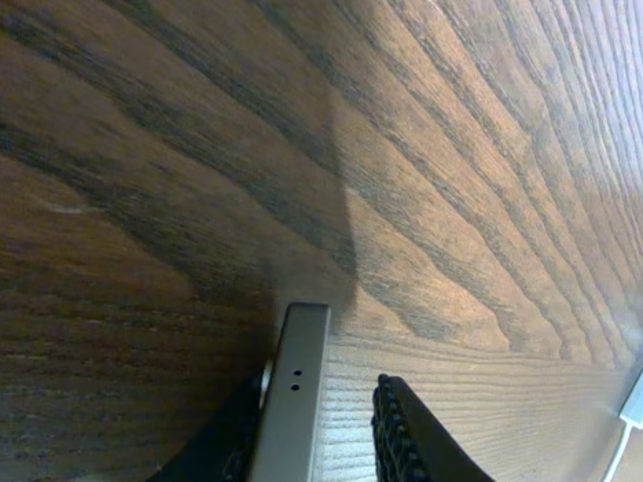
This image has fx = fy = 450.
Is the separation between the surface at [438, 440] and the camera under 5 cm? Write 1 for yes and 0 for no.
0
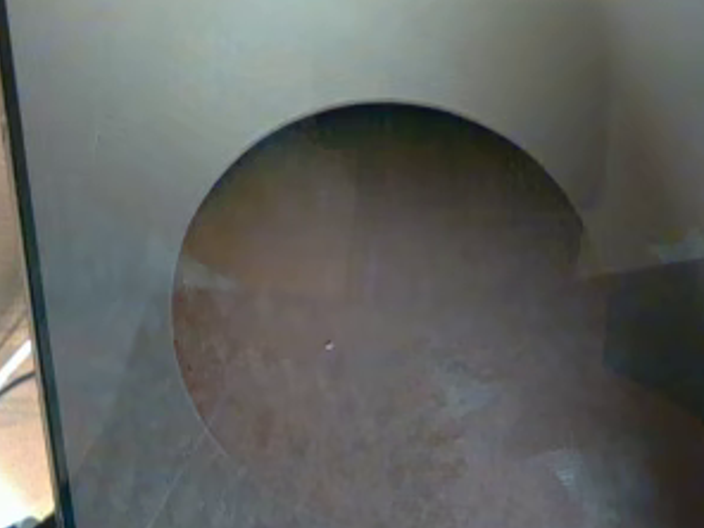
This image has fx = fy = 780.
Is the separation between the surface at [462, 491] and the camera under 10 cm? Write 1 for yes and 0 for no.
1
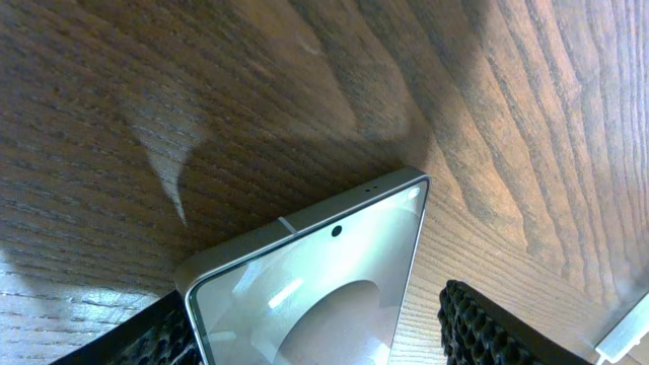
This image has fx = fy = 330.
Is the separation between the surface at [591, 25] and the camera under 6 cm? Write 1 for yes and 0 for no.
0
